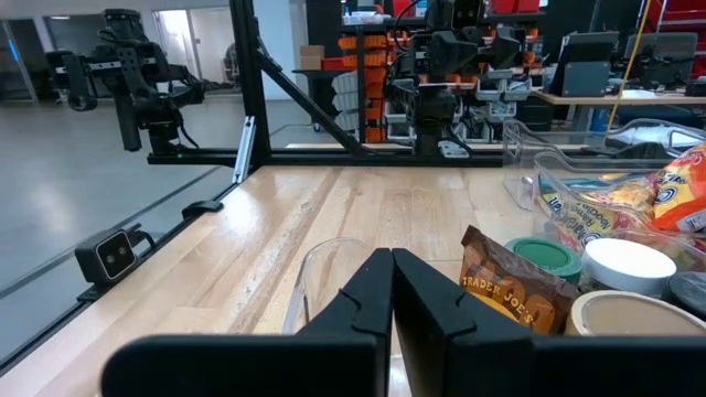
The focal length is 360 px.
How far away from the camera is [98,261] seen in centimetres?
37.9

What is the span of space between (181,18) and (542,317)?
4.93 m

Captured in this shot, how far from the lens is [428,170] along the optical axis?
72.9 centimetres

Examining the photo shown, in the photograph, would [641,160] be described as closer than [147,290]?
No

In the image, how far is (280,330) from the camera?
0.33 m

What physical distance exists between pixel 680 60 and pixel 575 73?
3.023ft

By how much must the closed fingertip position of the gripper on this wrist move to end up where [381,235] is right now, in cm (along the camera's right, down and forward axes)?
(2.7, 2.8, 37.7)

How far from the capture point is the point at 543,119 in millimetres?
2592

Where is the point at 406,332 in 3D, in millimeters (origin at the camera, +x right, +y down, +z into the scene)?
(13, 31, 85)

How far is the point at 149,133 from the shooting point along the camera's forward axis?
805mm

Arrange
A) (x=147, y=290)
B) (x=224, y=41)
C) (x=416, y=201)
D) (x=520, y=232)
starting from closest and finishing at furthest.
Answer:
(x=147, y=290), (x=520, y=232), (x=416, y=201), (x=224, y=41)

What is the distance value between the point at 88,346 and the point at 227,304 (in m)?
0.12

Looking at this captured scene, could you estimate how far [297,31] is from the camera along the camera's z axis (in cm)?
371.2

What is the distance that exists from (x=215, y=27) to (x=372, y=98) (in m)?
2.56

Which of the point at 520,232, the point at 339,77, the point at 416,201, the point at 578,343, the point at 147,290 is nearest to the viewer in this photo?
the point at 578,343

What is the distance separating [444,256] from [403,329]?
36.3cm

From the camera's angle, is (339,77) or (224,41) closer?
(339,77)

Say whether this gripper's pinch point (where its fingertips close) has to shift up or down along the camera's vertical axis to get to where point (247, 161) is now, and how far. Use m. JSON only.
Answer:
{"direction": "up", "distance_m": 0.099}

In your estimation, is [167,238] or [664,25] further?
[664,25]

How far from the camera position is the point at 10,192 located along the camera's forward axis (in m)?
2.77

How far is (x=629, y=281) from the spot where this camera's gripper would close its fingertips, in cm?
17.7

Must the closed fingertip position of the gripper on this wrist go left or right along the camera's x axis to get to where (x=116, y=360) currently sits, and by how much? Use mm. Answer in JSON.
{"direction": "left", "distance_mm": 34}

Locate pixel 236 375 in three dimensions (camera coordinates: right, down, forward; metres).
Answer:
(-0.012, 0.017, 0.035)

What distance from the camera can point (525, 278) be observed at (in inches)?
7.61

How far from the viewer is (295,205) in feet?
1.94

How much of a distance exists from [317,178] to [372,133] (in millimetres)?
2198

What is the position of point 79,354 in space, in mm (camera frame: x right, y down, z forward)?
(-239, 134, 308)
